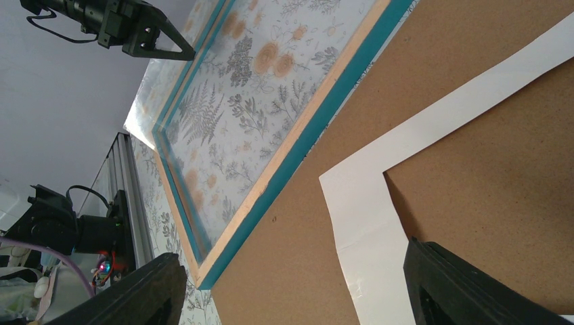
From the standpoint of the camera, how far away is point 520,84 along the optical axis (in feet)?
0.510

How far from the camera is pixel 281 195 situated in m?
0.262

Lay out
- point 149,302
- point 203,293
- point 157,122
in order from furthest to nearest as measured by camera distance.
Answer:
1. point 157,122
2. point 203,293
3. point 149,302

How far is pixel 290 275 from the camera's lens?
0.232 metres

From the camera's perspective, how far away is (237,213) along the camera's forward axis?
0.275 m

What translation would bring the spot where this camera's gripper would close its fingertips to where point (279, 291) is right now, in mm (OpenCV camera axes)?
(-9, 69, 141)

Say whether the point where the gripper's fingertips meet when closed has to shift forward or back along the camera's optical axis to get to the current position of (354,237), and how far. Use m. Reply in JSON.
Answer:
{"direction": "forward", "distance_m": 0.102}

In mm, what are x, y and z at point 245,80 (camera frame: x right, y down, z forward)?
(-54, -108, 368)

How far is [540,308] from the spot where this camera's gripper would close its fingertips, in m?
0.062

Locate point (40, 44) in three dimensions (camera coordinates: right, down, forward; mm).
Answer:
(-475, -232, 552)

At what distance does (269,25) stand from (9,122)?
2.017ft

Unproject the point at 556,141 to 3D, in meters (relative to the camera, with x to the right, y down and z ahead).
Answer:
(0.131, -0.012, 0.141)

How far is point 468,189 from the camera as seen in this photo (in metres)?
0.161

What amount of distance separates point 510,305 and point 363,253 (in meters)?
0.136

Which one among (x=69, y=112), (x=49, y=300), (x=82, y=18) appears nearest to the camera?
(x=82, y=18)

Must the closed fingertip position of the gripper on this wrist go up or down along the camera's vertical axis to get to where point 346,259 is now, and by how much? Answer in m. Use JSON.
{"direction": "down", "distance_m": 0.030}

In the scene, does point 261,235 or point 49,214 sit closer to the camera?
point 261,235

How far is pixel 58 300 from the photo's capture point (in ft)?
2.320

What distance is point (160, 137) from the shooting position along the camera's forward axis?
1.657 ft

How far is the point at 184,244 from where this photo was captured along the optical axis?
1.113ft

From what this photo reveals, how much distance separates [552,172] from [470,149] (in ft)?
0.123

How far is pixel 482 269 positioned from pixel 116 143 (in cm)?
78.3

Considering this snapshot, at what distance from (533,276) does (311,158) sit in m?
0.160

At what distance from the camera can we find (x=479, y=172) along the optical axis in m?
0.160

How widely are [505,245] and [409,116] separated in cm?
9.4

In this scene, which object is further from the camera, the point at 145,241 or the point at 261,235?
the point at 145,241

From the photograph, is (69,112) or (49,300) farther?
(49,300)
